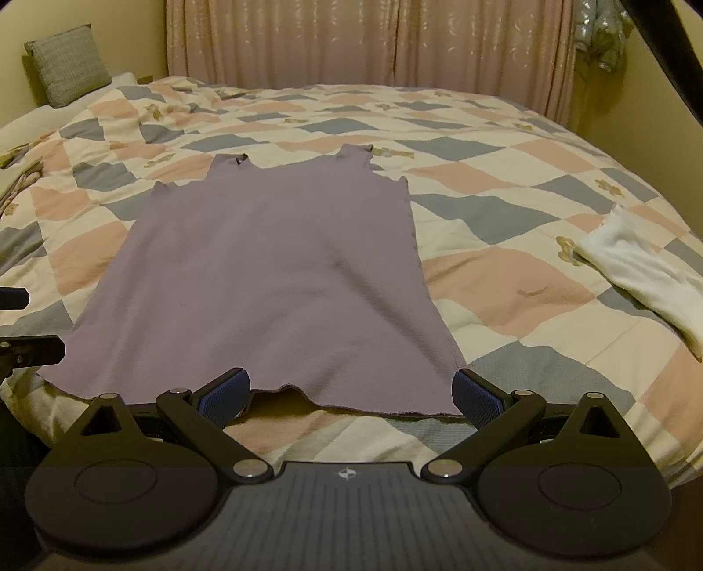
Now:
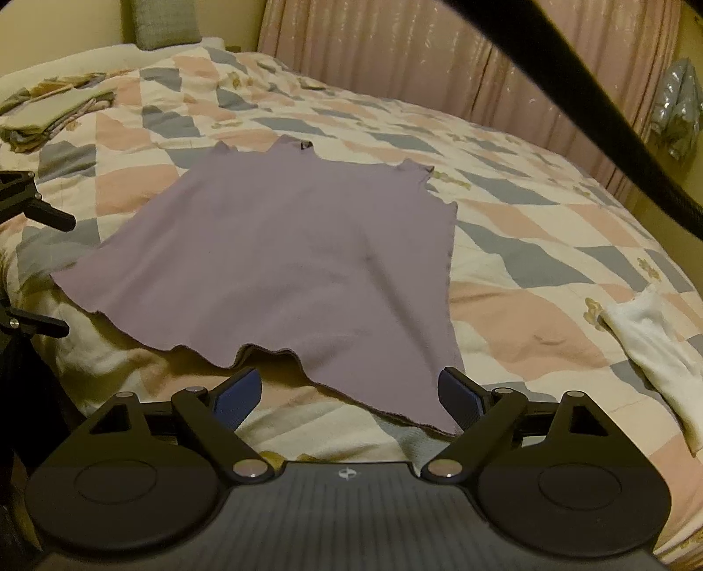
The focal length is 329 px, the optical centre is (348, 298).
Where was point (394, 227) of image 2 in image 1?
[352, 222]
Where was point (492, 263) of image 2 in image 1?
[457, 230]
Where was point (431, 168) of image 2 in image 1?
[370, 146]
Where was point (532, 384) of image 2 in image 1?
[527, 340]
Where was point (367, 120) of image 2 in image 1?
[295, 114]
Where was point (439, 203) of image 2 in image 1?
[388, 182]
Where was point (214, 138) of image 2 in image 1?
[151, 178]
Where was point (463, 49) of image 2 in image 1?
[371, 17]
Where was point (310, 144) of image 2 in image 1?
[245, 156]
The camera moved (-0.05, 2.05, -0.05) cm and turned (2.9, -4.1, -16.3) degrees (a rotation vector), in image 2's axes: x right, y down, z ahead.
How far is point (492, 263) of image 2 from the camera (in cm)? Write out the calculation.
Same point in image 1: (457, 230)
Lens distortion: too large to triangulate
Depth ≈ 33.5 cm
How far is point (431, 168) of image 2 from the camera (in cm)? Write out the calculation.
Same point in image 1: (370, 146)
Lens distortion: too large to triangulate
Depth ≈ 55.7 cm
